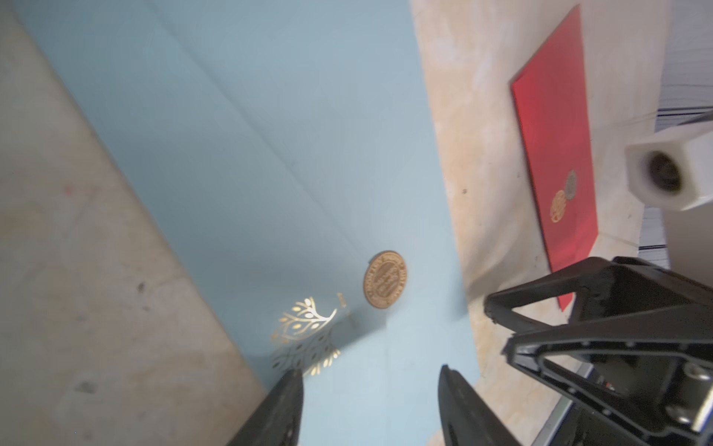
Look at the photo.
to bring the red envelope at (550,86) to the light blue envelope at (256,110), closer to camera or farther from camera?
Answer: Closer.
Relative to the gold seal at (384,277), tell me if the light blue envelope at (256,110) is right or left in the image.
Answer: Left.
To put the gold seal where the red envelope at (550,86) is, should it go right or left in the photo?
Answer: Right.
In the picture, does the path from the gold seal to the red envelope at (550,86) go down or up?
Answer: Up.
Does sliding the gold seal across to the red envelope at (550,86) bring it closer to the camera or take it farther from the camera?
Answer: Farther.
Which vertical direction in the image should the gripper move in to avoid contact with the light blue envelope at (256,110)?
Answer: Down.
